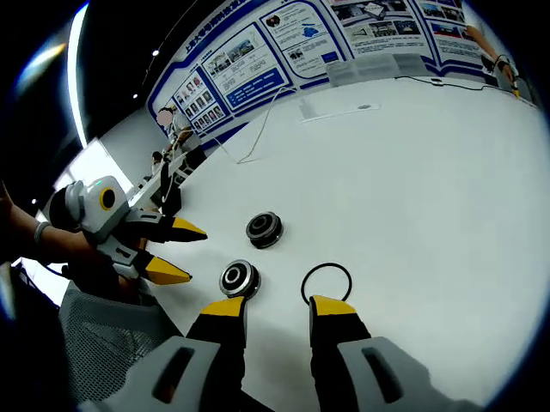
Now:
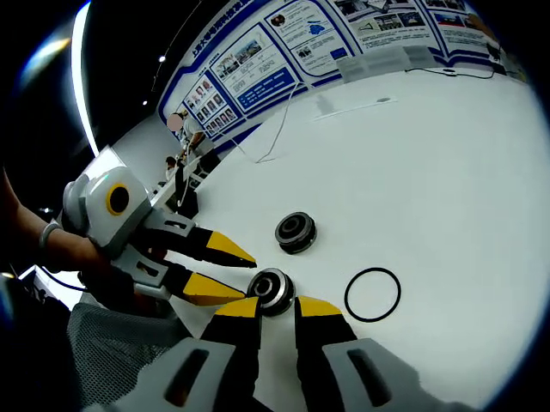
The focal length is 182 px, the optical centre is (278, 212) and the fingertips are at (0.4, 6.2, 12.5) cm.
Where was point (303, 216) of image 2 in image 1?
[271, 215]
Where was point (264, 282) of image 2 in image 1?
[233, 271]
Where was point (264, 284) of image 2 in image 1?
[233, 273]
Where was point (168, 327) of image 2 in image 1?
[151, 315]
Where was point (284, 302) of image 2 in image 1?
[249, 290]
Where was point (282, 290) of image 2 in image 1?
[248, 279]
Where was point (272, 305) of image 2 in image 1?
[238, 292]
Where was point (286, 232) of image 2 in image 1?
[255, 229]
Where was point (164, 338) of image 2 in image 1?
[147, 325]
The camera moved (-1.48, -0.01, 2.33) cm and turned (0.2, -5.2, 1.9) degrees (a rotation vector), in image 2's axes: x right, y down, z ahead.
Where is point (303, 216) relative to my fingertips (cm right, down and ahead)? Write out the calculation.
In image 1: (271, 215)
Lens distortion: small
Corrected for the turn = (271, 215) rotated by (-0.2, 5.2, -1.9) degrees = (288, 216)
Parallax in x = 288 - 303 = -15 px
Pixels from centre = 288 - 278 = 10 px
Depth = (focal length · move right - pixels from centre · move ahead) / parallax = (182 · (-1.48) - 10 · 2.33) / (-15) = (-269.36 - 23.3) / (-15) = -292.66 / (-15) = 19.5 cm
Right of the camera = (x - centre x) · depth / focal length = (303 - 278) · 19.5 / 182 = 2.7 cm
Down from the camera = (y - centre y) · depth / focal length = (216 - 212) · 19.5 / 182 = 0.4 cm
From the fingertips = (right, down, depth) - fingertips = (2.7, 0.4, 19.5) - (0.4, 6.2, 12.5) = (2.3, -5.8, 7.0) cm
Between the fingers? no
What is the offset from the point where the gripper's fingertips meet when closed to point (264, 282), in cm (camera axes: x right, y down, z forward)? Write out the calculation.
In image 1: (233, 271)
Lens distortion: too large to triangulate
Depth by eye ≈ 15.0 cm
Right of the camera ≈ -1.2 cm
Down from the camera ≈ 6.2 cm
From the fingertips = (right, down, depth) - fingertips = (-1.2, 6.2, 15.0) - (0.4, 6.2, 12.5) = (-1.6, 0.0, 2.5) cm
Between the fingers? no
